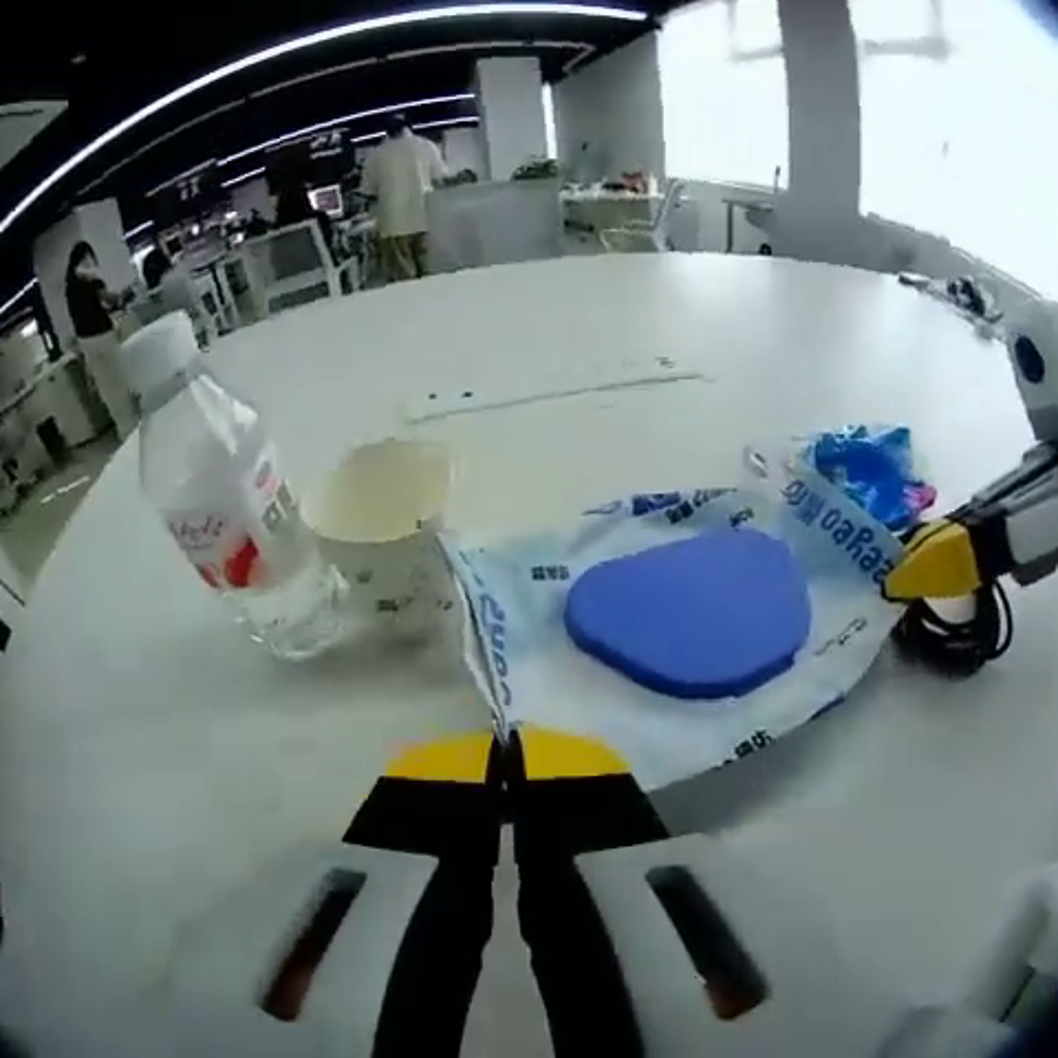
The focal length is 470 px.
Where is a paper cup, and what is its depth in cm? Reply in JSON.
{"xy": [375, 508], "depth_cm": 18.7}
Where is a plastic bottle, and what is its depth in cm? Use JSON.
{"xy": [210, 472], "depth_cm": 15.0}
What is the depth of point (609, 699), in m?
0.147
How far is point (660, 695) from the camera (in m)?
0.147
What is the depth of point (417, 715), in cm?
20.0
